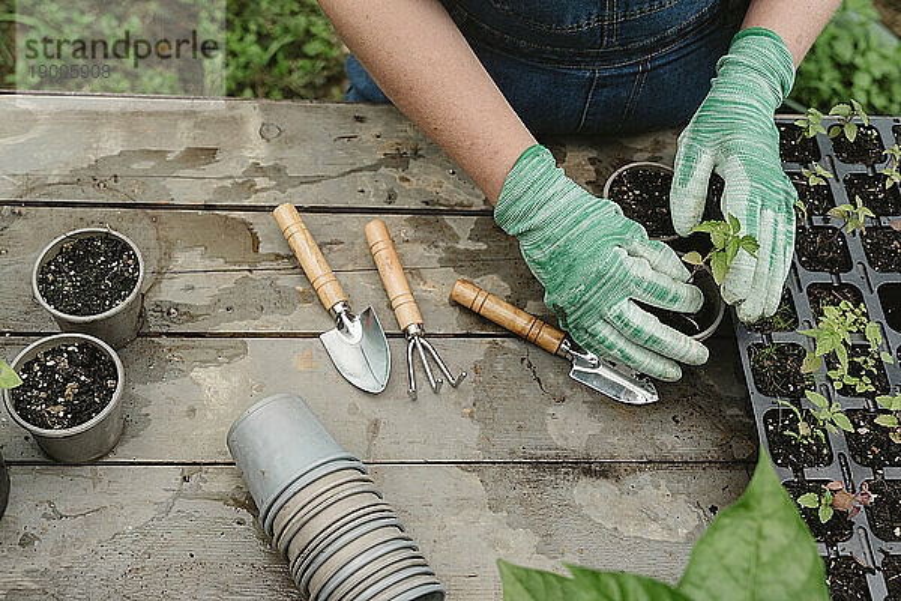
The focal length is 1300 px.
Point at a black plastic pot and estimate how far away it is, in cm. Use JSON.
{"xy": [105, 320], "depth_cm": 112.4}
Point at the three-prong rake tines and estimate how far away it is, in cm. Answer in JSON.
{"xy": [406, 308], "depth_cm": 119.2}
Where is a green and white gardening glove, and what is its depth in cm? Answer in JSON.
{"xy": [742, 169], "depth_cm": 117.2}
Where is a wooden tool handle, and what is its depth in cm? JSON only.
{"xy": [506, 316], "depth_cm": 120.0}
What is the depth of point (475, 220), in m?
1.266
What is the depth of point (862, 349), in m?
1.173
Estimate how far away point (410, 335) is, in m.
1.193
